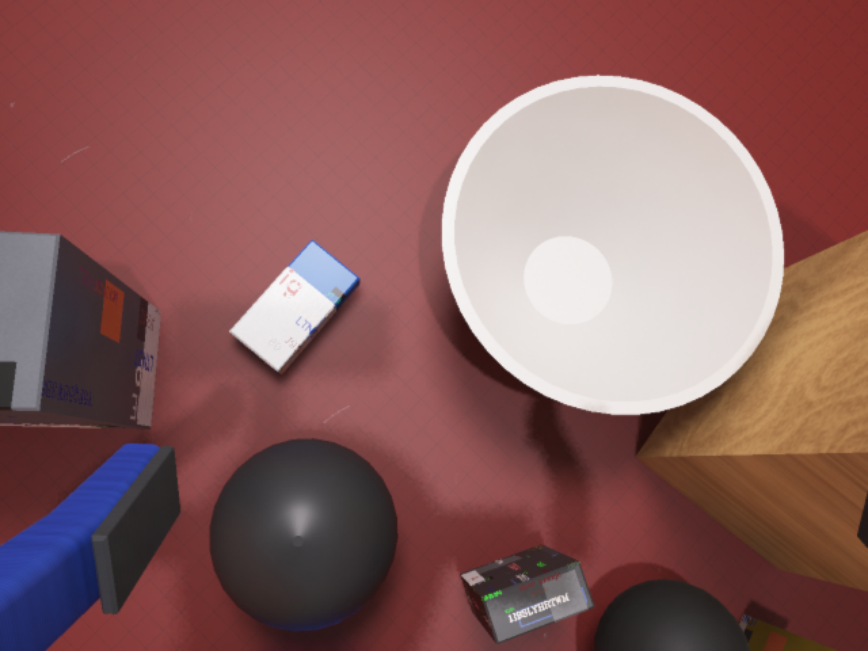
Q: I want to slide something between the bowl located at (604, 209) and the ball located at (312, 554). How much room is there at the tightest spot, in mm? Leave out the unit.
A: 60
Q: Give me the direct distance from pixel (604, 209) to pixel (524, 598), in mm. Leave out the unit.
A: 163
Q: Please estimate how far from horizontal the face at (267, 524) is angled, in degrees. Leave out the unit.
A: 22
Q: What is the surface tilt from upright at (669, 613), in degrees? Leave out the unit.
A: 41
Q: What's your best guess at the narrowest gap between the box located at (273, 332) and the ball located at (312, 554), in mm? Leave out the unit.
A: 32
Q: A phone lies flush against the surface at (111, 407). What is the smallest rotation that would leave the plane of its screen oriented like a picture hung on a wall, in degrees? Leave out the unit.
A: 0
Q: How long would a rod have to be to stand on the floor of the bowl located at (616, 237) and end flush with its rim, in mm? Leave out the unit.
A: 62
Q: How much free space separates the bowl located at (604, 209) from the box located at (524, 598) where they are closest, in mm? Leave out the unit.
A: 52
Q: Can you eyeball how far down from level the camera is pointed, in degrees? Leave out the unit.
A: 78
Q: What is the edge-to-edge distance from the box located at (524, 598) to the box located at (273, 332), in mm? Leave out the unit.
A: 110
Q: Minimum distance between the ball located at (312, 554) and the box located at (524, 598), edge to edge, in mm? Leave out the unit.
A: 31
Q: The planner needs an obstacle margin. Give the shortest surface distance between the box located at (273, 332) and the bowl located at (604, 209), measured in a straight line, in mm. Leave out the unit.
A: 52
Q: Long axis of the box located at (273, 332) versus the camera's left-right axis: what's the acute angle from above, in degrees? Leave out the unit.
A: 51
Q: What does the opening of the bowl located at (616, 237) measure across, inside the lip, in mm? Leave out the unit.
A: 118
